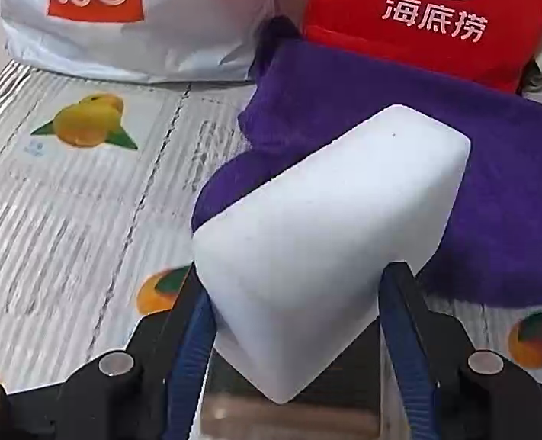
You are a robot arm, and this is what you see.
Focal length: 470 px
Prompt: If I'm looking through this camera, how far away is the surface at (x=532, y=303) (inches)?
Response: ~12.0 in

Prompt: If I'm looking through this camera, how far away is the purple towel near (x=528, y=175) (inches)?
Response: ~15.2 in

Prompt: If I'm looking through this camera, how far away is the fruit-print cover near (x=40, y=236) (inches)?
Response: ~11.3 in

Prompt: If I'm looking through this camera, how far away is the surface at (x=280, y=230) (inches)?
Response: ~4.2 in

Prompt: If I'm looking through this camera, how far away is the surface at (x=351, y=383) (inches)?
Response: ~7.9 in

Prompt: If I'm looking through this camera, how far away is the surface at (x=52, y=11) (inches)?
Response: ~12.2 in

